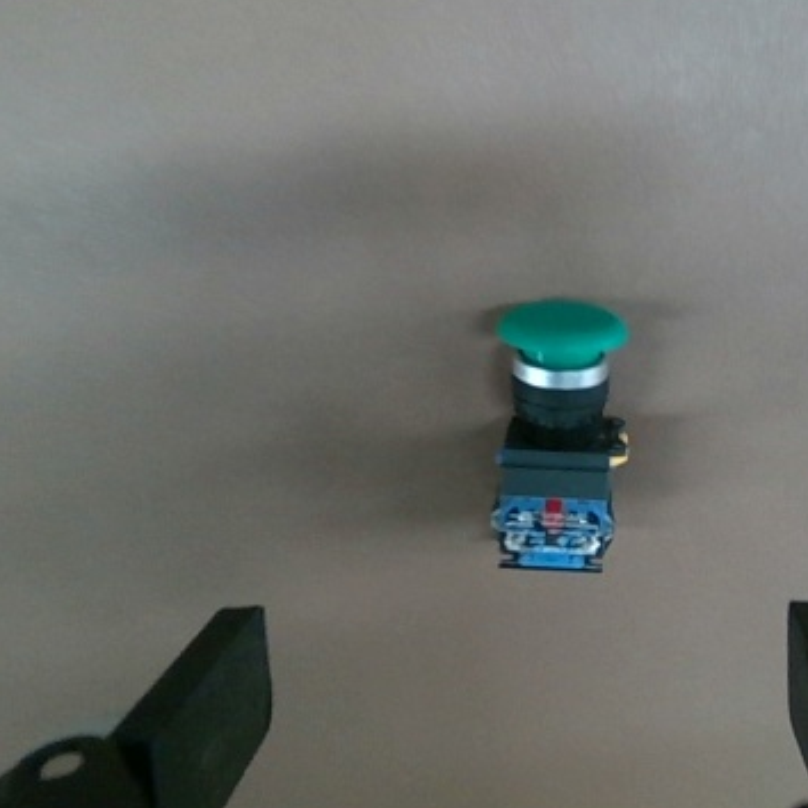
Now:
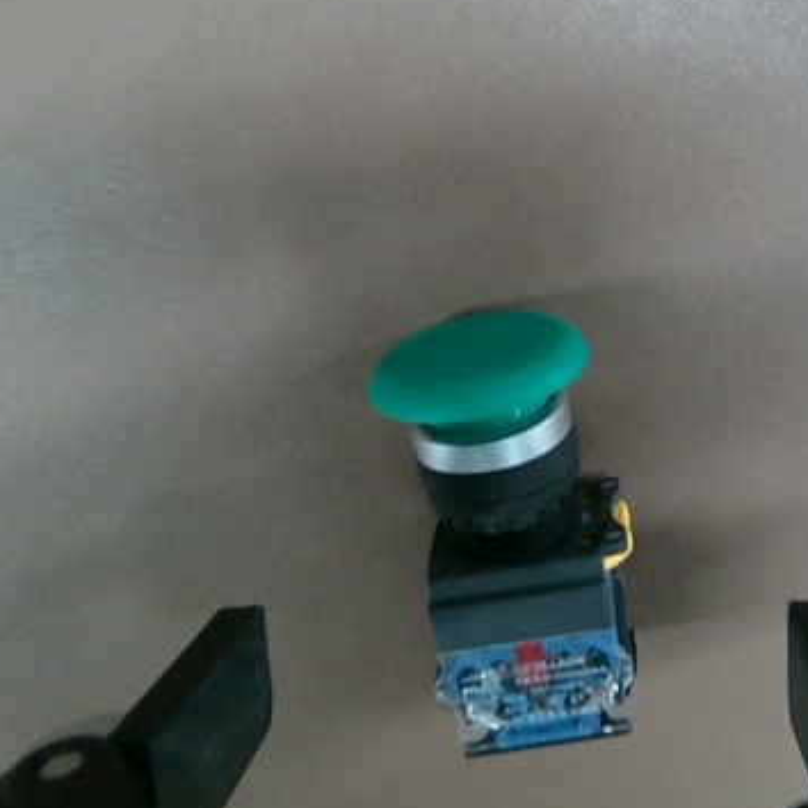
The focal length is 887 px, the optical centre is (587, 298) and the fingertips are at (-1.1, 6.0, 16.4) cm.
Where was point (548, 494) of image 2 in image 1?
[586, 411]
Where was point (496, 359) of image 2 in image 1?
[574, 324]
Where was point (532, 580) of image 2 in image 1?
[566, 462]
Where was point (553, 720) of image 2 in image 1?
[557, 553]
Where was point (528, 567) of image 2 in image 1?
[565, 453]
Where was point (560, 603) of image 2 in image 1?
[578, 478]
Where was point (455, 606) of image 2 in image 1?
[515, 467]
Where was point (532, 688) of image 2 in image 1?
[550, 529]
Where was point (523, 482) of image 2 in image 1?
[575, 400]
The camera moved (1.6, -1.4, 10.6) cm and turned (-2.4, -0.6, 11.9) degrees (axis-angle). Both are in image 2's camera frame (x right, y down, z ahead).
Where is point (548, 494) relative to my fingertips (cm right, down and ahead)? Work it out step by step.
Match in image 1: (586, 411)
Lens distortion: small
With the camera's turn undone = (586, 411) rotated by (2.4, 0.6, -11.9) degrees = (615, 371)
Parallax in y = 371 - 494 = -123 px
Pixels from centre = 371 - 298 = 73 px
Depth = (focal length × move down - pixels from centre × move ahead) / parallax = (887 × (-1.4) - 73 × 10.6) / (-123) = (-1241.8 - 773.8) / (-123) = -2015.6 / (-123) = 16.4 cm
Right of the camera = (x - centre x) × depth / focal length = (548 - 587) × 16.4 / 887 = -0.7 cm
Down from the camera = (y - centre y) × depth / focal length = (494 - 298) × 16.4 / 887 = 3.6 cm
Offset = (right, down, depth) - fingertips = (-0.7, 3.6, 16.4) - (-1.1, 6.0, 16.4) = (0.4, -2.4, 0.0) cm
Between the fingers? no
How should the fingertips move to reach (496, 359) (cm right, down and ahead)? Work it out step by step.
Match in image 1: (574, 324)
Lens distortion: small
With the camera's turn undone = (574, 324) rotated by (2.4, 0.6, -11.9) degrees = (585, 288)
Parallax in x = 585 - 496 = 89 px
Pixels from centre = 585 - 587 = -2 px
Depth = (focal length × move right - pixels from centre × move ahead) / parallax = (887 × 1.6 - (-2) × 10.6) / 89 = (1419.2 - (-21.2)) / 89 = 1440.4 / 89 = 16.2 cm
Right of the camera = (x - centre x) × depth / focal length = (496 - 587) × 16.2 / 887 = -1.7 cm
Down from the camera = (y - centre y) × depth / focal length = (359 - 298) × 16.2 / 887 = 1.1 cm
Offset = (right, down, depth) - fingertips = (-1.7, 1.1, 16.2) - (-1.1, 6.0, 16.4) = (-0.6, -4.9, -0.2) cm
Between the fingers? no
